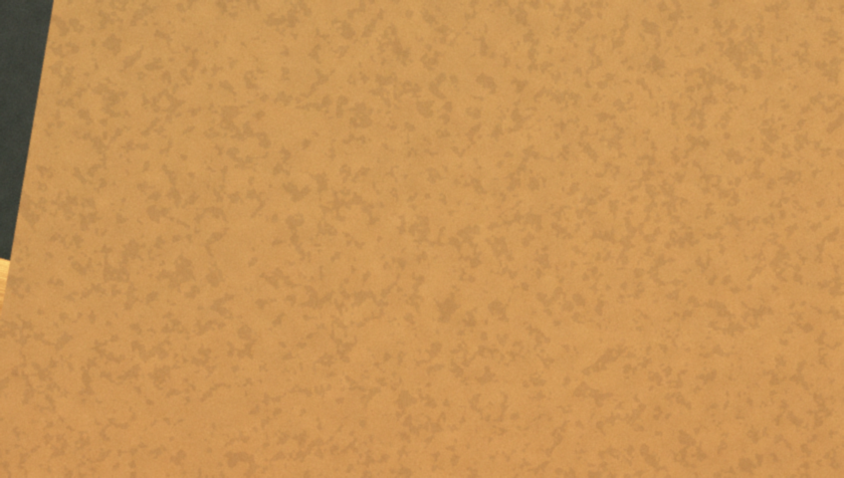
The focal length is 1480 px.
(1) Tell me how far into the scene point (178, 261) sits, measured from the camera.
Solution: 28.8 centimeters
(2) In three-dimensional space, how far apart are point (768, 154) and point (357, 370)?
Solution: 9.4 centimeters
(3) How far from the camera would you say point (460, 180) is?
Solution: 29.3 centimeters
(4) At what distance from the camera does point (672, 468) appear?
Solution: 30.7 centimeters
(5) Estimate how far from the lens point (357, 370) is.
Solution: 29.6 centimeters
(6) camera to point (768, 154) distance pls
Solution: 30.0 centimeters
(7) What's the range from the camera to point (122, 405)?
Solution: 29.0 centimeters
